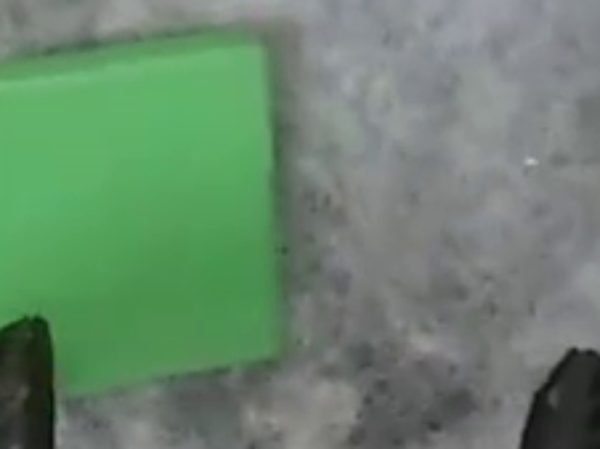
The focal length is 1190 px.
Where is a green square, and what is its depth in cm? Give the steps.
Position in the image: (102, 197)
Opposite edges: (88, 47), (139, 383)
Apparent span = √((139 - 88)² + (383 - 47)²) = 340 px
Real span ≈ 3.7 cm
Distance = focal length × real span / apparent span = 1190 × 3.7 / 340 = 12.9 cm
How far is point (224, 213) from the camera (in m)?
0.12
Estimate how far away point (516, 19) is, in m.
0.13
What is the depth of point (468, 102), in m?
0.13
